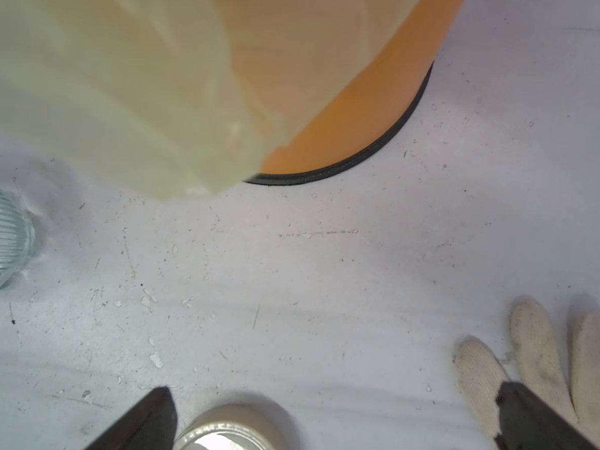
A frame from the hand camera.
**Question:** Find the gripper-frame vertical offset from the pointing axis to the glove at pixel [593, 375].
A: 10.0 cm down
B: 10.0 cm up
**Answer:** A

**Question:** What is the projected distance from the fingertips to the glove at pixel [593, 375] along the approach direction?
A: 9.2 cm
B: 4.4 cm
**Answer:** A

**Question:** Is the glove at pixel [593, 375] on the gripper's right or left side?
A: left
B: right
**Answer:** B

